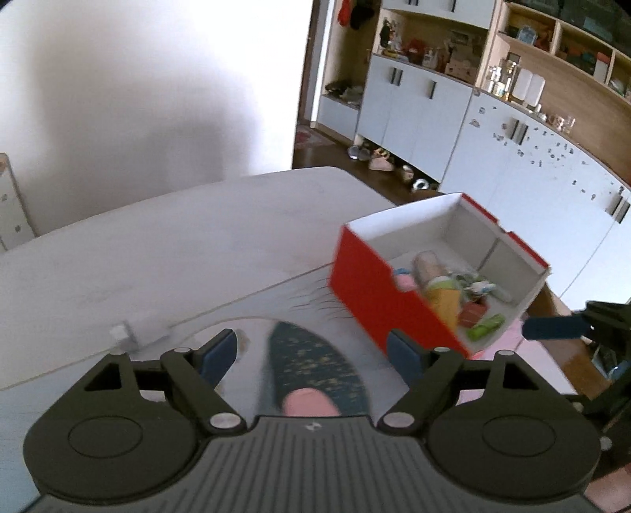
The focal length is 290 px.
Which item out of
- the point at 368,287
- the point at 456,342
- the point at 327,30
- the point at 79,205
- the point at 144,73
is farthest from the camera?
the point at 327,30

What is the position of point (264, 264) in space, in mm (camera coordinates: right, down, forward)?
(-69, 2, 416)

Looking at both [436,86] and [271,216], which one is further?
[436,86]

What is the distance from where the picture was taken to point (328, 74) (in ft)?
8.390

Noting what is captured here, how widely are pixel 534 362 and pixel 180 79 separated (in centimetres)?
126.1

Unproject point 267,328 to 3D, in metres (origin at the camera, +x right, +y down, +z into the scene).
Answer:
(-0.054, 0.078, 0.342)

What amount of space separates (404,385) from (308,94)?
3081mm

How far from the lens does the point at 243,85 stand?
3.275ft

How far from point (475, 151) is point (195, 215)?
1.863 meters

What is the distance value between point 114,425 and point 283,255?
0.389 metres

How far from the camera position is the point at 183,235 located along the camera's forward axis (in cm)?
43.4

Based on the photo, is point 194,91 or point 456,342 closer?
point 456,342

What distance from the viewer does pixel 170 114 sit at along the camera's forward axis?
2.972 ft

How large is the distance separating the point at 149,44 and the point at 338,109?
2.211m

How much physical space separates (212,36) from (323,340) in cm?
107.4

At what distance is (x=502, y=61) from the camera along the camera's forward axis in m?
1.357

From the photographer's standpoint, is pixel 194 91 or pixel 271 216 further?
pixel 194 91

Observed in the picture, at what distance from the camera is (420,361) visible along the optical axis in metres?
0.102

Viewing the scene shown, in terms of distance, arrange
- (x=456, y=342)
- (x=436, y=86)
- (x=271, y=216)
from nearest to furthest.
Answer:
1. (x=456, y=342)
2. (x=271, y=216)
3. (x=436, y=86)

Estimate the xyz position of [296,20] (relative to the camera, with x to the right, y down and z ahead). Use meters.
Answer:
(-0.065, -0.980, 0.892)

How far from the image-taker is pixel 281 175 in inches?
23.97

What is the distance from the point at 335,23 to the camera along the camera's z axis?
2.159m

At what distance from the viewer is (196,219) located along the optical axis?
0.467m
